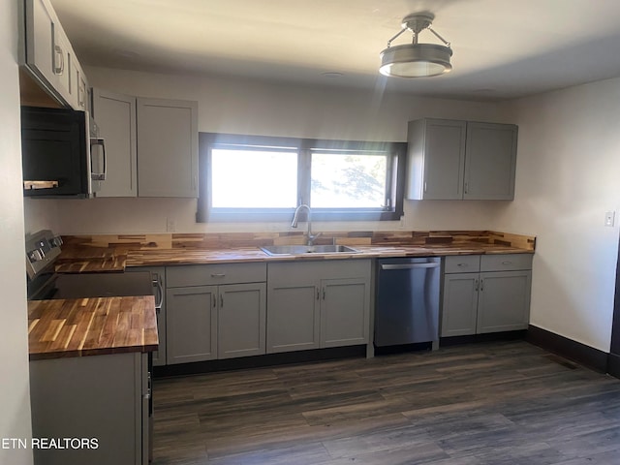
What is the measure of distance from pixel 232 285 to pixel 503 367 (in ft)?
7.48

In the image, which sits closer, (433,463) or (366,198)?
(433,463)

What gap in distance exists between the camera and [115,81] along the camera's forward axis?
3.61m

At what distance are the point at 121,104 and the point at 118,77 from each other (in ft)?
1.56

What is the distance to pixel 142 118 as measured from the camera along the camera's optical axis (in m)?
3.41

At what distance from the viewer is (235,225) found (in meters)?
4.06

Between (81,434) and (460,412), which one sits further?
(460,412)

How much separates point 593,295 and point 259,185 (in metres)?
2.97

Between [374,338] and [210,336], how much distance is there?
137cm

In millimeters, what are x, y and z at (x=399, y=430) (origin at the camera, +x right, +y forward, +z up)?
(529, 2732, -1170)

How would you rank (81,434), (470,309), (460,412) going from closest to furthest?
(81,434) < (460,412) < (470,309)

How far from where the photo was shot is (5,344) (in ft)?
3.97

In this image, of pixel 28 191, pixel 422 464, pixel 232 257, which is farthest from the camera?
pixel 232 257

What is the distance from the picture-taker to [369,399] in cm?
312

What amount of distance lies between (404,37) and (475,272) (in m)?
2.32

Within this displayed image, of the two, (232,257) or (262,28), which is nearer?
(262,28)

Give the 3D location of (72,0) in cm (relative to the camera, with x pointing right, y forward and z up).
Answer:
(-117, 227, 114)

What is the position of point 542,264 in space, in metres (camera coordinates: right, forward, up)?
(2.16, 4.31, -0.30)

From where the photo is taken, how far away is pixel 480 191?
4527mm

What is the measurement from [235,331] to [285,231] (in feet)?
3.56

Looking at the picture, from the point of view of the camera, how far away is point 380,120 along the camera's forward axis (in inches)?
174

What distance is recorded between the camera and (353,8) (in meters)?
2.29

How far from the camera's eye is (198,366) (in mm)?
3480
